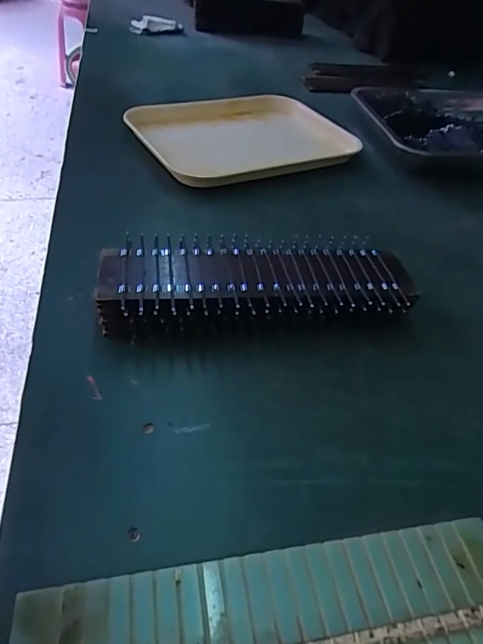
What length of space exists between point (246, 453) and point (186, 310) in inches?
4.54

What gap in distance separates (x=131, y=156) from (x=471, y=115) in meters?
0.597

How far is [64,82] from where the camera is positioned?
2.480 m

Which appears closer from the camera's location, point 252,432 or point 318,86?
point 252,432

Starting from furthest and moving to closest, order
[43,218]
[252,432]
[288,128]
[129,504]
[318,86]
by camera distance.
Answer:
[43,218], [318,86], [288,128], [252,432], [129,504]

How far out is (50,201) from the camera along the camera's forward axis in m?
1.793

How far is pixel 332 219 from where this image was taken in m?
0.545

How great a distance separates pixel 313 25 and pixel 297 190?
0.922 m

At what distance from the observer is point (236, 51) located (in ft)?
3.074

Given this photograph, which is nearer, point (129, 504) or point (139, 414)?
point (129, 504)

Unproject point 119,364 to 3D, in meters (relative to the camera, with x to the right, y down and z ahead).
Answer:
(-0.093, 0.032, 0.354)

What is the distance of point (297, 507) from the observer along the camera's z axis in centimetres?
29.1

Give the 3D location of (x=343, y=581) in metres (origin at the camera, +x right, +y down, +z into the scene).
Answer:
(0.056, 0.142, 0.261)

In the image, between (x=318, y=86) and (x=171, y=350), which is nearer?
(x=171, y=350)

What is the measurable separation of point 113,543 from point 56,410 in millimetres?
101

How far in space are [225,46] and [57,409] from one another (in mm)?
933

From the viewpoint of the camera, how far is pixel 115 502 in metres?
0.286

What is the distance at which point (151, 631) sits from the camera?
0.236 m

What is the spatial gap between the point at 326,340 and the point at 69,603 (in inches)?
10.03

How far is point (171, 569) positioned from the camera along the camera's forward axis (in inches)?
10.11

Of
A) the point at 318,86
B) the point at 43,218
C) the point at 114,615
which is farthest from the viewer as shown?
the point at 43,218

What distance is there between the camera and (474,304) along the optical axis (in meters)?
0.456

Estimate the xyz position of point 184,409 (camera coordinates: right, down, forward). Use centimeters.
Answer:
(-4.1, 6.2, 33.3)
